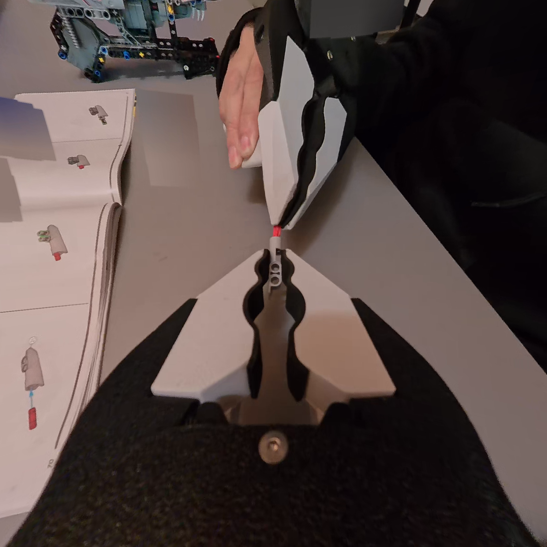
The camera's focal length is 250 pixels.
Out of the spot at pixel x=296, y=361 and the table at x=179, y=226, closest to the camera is the spot at pixel x=296, y=361.
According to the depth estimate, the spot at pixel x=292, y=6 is 142 mm from the camera.
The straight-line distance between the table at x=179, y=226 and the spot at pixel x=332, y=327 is 171 mm.
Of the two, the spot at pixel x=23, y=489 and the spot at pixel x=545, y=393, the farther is the spot at pixel x=545, y=393.
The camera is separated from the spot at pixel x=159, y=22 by 308 mm.
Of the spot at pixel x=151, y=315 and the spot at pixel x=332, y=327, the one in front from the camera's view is the spot at pixel x=332, y=327.
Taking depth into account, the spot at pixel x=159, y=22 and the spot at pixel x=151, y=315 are 365 mm apart.
